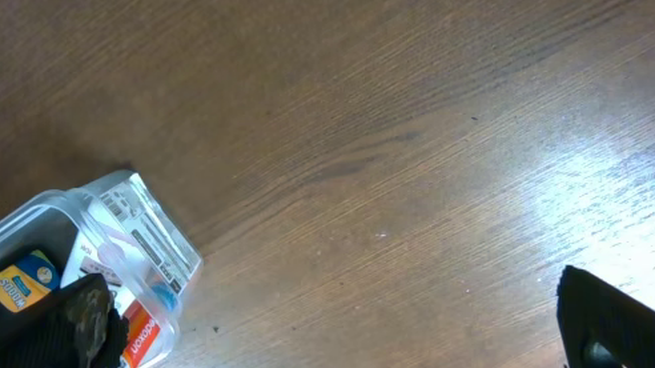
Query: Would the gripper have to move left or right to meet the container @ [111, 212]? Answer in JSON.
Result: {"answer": "left"}
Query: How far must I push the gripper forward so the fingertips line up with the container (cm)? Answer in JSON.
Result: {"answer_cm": 17.5}
